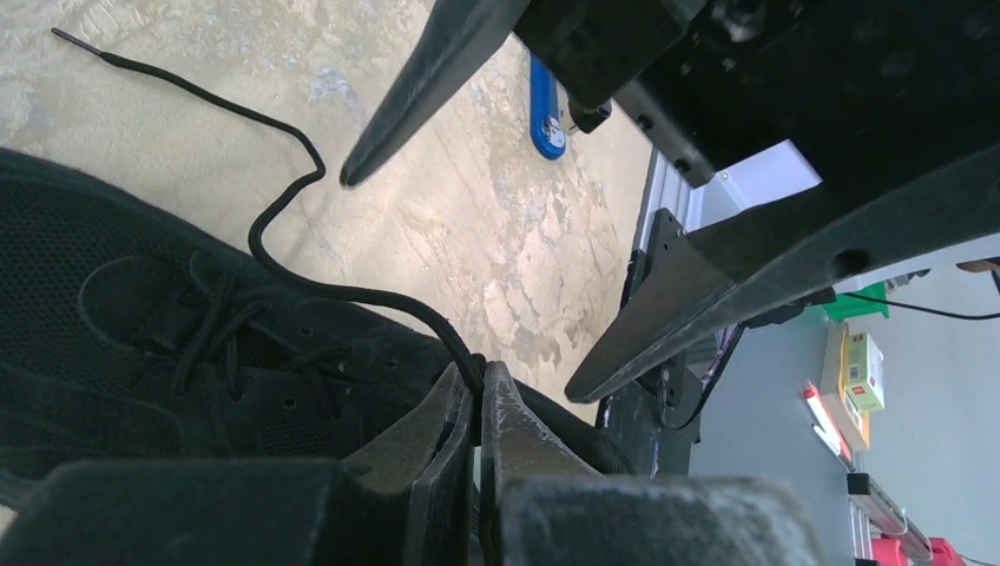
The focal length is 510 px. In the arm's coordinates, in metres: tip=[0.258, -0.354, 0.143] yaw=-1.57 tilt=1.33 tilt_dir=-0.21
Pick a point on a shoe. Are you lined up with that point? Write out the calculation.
Shoe: pixel (175, 359)
Where the gripper would land, going straight down: (310, 424)
Offset right in the image ≈ -0.069 m
Offset up in the image ≈ 0.003 m
Image right, in the arm's axes = (cos(yaw), sin(yaw)) = (cos(-1.57), sin(-1.57)) = (0.001, -1.000)
Image up, in the arm's axes = (-sin(yaw), cos(yaw)) = (1.000, 0.001)
Move = offset right * image right + offset up * image up = -0.069 * (0.001, -1.000) + 0.003 * (1.000, 0.001) = (0.003, 0.069) m
Target = tip + move = (0.258, -0.354) + (0.003, 0.069) = (0.261, -0.285) m
Length of the move = sqrt(0.003^2 + 0.069^2) = 0.069 m
Lined up (within 0.02 m)? 0.069 >= 0.02, so no
